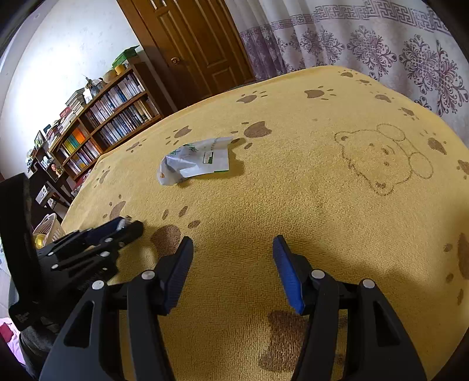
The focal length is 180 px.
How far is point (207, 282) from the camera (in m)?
0.13
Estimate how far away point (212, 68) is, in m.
1.30
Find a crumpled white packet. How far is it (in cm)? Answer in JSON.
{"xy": [194, 160], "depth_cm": 19.7}
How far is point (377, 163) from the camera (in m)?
0.13
